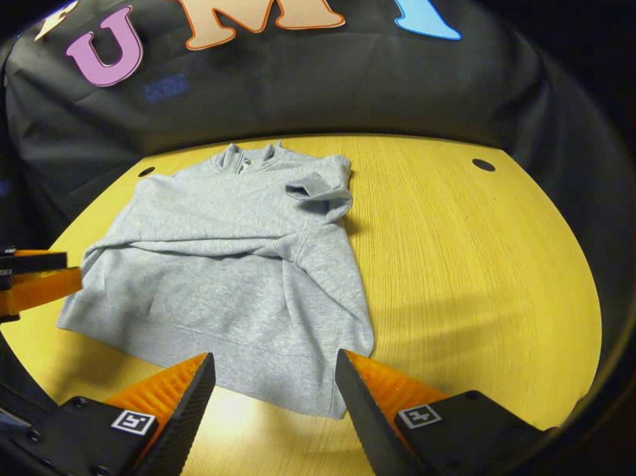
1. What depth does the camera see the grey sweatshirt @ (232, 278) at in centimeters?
Approximately 25.3 centimeters
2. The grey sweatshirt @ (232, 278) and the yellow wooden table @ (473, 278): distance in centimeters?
Approximately 27.3 centimeters
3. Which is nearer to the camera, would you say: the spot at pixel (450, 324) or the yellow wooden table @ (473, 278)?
The spot at pixel (450, 324)
